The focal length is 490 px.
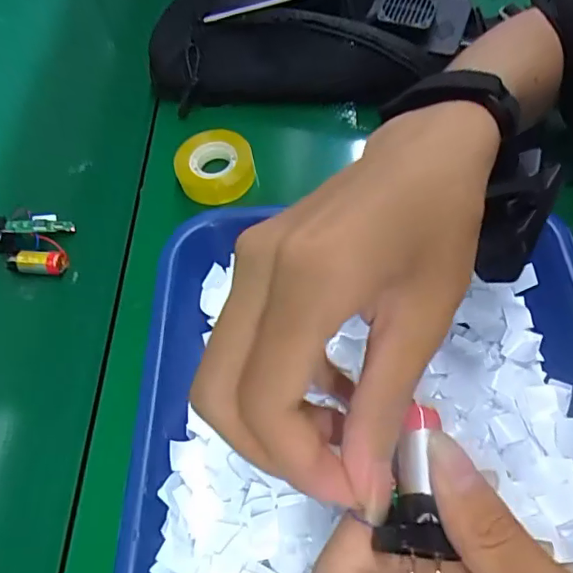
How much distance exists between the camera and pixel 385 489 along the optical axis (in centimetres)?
15.0

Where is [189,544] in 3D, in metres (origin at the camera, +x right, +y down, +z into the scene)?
(-0.047, 0.126, 0.246)

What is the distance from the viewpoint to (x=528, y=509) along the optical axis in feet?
0.786

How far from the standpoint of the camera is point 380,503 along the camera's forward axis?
0.488 ft

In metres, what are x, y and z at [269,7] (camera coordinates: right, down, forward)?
(-0.014, -0.234, 0.402)

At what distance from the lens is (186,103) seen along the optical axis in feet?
1.356

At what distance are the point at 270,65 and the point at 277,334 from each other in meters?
0.330

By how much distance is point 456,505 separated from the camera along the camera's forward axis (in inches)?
5.62

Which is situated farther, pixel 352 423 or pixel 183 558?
pixel 183 558

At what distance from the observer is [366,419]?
15.2cm

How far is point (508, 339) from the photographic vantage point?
28.4 cm

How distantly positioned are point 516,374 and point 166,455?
0.196 meters

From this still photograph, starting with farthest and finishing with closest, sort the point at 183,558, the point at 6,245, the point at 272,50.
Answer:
the point at 272,50, the point at 6,245, the point at 183,558

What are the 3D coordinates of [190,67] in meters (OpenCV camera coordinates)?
(-0.079, -0.180, 0.399)

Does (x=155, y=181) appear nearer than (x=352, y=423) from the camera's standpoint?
No

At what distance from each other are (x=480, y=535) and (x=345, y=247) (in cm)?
8.8

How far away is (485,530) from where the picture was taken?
0.445 ft

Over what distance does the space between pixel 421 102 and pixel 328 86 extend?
8.09 inches

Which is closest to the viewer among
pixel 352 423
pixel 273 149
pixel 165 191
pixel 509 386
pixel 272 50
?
pixel 352 423

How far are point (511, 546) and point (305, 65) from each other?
14.21 inches

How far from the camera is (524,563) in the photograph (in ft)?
0.417

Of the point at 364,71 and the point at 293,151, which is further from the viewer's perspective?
the point at 293,151

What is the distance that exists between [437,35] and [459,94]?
0.200 meters
